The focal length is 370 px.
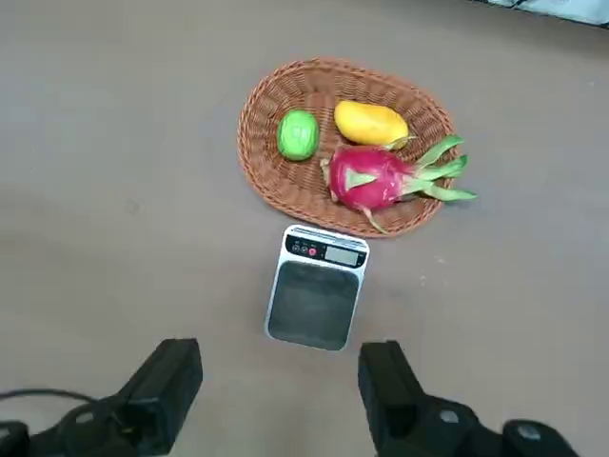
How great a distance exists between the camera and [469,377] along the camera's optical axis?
26.26 inches

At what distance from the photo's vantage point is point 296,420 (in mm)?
679

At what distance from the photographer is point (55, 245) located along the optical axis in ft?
2.15

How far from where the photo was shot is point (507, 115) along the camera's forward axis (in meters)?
0.62

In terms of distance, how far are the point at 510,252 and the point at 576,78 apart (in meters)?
0.31

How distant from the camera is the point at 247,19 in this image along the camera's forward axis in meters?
0.61

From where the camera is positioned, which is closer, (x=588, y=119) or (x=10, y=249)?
(x=588, y=119)

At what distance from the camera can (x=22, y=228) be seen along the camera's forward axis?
0.65 m

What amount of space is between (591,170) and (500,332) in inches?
12.60

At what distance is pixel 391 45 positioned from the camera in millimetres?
611

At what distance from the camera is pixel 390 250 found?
645 mm

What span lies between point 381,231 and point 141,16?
0.54 meters

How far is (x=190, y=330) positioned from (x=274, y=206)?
0.28 meters

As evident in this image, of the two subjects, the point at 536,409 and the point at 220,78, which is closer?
the point at 220,78

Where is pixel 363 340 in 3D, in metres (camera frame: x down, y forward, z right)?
(0.194, 0.662, 0.100)

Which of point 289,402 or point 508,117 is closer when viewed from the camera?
point 508,117

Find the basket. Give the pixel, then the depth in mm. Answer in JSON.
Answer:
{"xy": [277, 182], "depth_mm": 616}

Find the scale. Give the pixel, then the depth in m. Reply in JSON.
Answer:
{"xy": [316, 288], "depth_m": 0.630}

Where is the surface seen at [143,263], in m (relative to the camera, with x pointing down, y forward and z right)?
(0.055, 0.655, -0.293)
